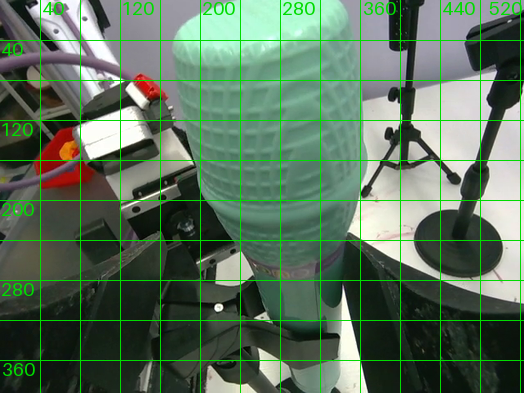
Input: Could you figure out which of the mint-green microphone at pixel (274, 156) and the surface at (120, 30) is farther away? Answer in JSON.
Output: {"answer": "surface at (120, 30)"}
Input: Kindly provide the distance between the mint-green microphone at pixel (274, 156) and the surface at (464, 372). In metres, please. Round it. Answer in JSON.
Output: {"answer_m": 0.06}
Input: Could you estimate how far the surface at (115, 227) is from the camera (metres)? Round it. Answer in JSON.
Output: {"answer_m": 0.66}
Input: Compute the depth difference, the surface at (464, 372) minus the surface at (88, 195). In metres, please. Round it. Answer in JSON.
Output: {"answer_m": -0.71}
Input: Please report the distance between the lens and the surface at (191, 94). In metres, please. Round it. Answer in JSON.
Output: {"answer_m": 0.07}
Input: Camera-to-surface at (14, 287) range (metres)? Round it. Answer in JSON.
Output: {"answer_m": 0.62}
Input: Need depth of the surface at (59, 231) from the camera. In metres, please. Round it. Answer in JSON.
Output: {"answer_m": 0.71}
